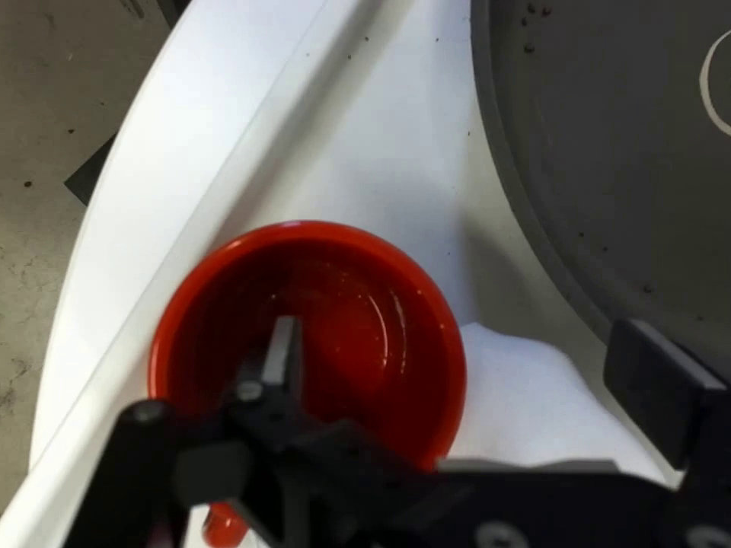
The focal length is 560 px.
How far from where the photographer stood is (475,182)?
0.824 feet

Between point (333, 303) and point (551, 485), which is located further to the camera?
point (333, 303)

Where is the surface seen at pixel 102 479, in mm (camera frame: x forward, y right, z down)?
(89, -42, 33)

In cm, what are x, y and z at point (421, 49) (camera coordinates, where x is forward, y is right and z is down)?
(24.8, 2.5, -9.9)

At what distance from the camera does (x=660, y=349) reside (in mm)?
140

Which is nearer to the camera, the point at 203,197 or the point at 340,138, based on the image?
the point at 203,197

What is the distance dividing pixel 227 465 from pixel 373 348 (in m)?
0.110

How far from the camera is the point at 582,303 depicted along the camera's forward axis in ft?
0.629

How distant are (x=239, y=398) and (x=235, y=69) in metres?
0.176

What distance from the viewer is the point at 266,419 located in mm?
106

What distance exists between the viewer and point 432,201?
0.249 meters

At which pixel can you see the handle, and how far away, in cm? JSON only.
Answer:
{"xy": [225, 527], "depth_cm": 16.7}

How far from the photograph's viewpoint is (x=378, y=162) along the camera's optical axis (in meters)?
0.246

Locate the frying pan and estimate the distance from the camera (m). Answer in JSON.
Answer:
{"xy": [667, 182], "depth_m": 0.256}

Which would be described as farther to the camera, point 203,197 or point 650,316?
point 650,316

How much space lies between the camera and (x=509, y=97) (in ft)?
0.796

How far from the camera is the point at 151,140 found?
0.790ft

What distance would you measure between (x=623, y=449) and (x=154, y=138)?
0.222m

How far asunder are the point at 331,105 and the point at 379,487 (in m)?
0.193
